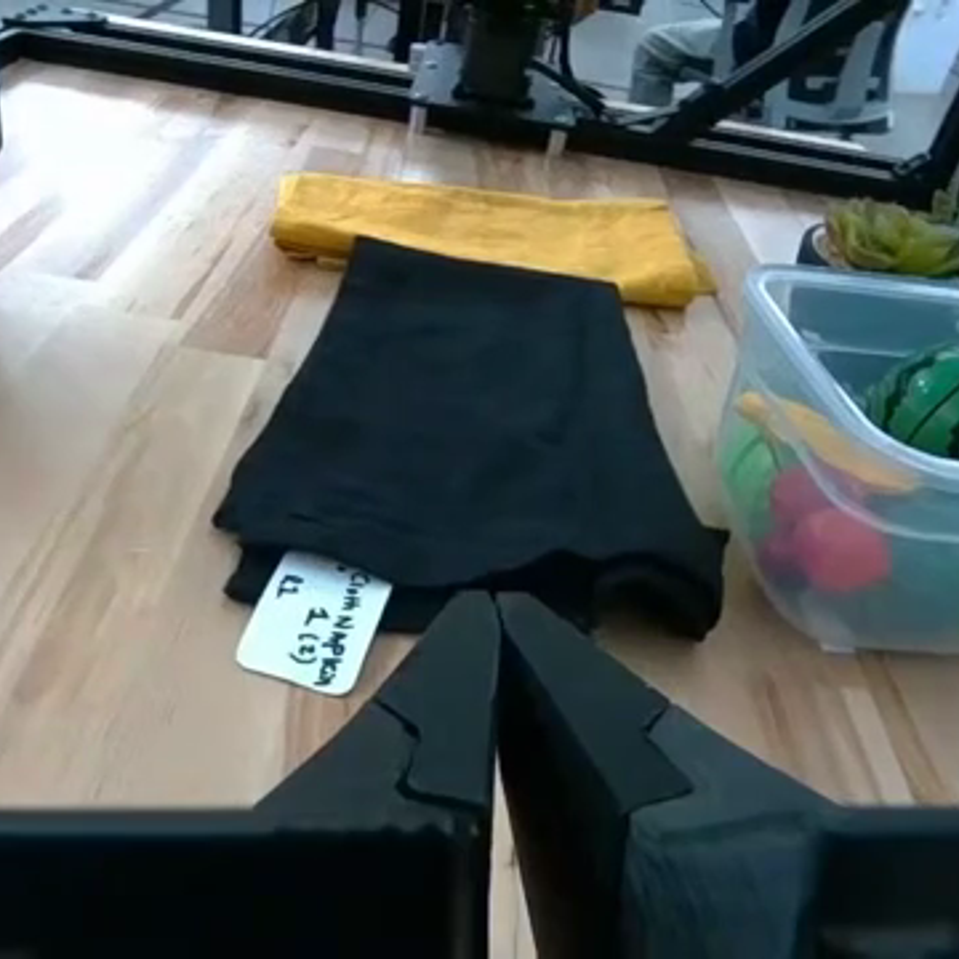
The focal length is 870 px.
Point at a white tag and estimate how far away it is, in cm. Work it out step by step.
Location: (307, 635)
Edges: (260, 603), (369, 645)
Size in the image = sqrt((369 - 260)**2 + (645 - 603)**2) = 117 px
True size ~ 3.5 cm
Distance from the camera = focal length * true size / size in the image = 870 * 3.5 / 117 = 26.0 cm
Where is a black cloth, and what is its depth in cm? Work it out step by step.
Location: (456, 464)
Edges: (276, 415), (680, 489)
Size in the image = sqrt((680 - 276)**2 + (489 - 415)**2) = 411 px
True size ~ 15.1 cm
Distance from the camera = focal length * true size / size in the image = 870 * 15.1 / 411 = 32.0 cm
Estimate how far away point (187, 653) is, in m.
0.244
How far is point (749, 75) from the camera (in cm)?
63.6
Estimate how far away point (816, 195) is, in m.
0.674
